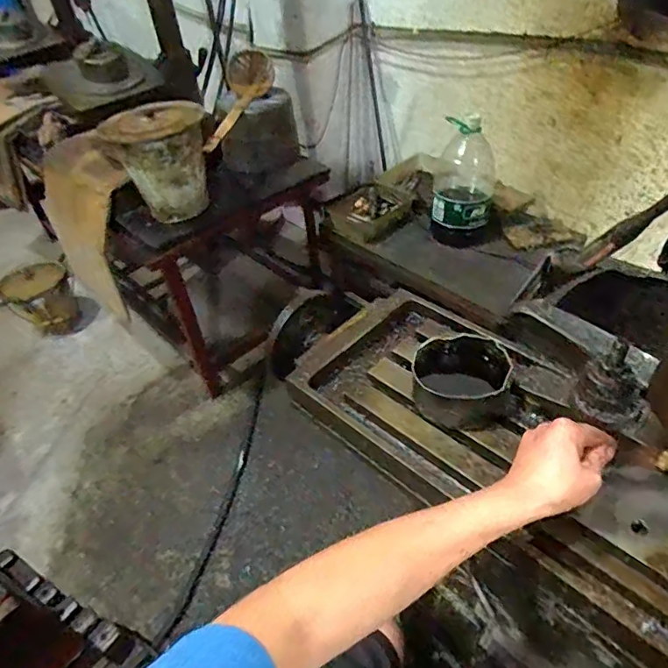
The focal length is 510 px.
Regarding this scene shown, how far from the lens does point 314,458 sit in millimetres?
1567

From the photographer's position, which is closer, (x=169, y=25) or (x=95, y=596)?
(x=95, y=596)

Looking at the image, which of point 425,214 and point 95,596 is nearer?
point 95,596

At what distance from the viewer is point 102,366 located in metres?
1.906

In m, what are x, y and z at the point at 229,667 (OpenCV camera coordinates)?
(-0.056, 0.179, 0.273)

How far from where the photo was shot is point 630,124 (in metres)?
1.498

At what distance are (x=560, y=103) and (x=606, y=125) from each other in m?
0.152

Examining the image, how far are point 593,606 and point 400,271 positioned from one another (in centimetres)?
131.0

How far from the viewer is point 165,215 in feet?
4.617

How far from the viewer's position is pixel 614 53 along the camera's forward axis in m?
1.397

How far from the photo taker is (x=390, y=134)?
2.154 meters

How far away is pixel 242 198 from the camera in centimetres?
163.3

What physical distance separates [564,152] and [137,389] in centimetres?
168.7

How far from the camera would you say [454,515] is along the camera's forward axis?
1.304ft

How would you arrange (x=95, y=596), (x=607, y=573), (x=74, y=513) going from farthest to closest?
1. (x=74, y=513)
2. (x=95, y=596)
3. (x=607, y=573)

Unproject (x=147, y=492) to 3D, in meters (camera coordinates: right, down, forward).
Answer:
(-0.572, 0.486, 1.561)

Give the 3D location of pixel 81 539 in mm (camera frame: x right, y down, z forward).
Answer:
(-735, 599, 1481)

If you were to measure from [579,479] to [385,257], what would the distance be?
4.274 feet

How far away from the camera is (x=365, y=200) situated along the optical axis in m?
1.710

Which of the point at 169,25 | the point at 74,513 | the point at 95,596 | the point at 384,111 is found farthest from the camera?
the point at 384,111

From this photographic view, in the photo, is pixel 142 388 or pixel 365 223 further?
pixel 142 388

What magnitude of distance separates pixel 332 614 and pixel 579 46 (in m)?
1.639

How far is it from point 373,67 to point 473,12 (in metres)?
0.478
